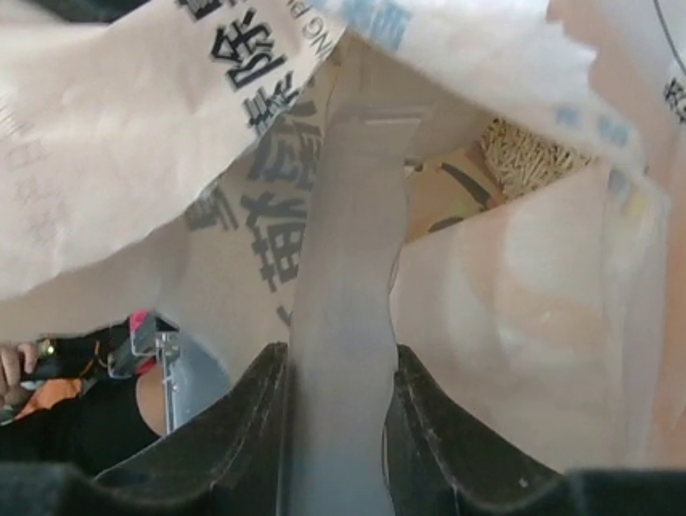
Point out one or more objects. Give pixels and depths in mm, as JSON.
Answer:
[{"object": "translucent scoop handle", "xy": [346, 286], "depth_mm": 131}, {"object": "bag", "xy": [74, 172], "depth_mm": 111}]

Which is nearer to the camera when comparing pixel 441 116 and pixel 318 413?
pixel 318 413

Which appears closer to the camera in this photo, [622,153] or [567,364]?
[622,153]

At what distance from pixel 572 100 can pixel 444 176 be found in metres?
0.06

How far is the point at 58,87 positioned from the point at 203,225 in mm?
44

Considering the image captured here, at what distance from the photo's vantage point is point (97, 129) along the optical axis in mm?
113

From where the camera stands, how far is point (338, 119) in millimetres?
143

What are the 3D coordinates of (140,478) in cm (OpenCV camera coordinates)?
(-2.3, 2.5, 7.0)

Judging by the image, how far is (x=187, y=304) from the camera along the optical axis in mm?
142

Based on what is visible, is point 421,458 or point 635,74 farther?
point 635,74

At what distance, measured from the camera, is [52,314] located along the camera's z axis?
0.12 m

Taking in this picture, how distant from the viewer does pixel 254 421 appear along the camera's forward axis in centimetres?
9.4

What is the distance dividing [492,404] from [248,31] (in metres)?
0.09

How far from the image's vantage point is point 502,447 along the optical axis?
8.4 centimetres

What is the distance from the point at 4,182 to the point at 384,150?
0.08 m

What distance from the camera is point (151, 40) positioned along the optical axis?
111 mm

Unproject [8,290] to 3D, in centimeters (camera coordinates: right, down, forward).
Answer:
(-5.7, 0.6, 10.8)

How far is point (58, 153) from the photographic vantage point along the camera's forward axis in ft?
0.37
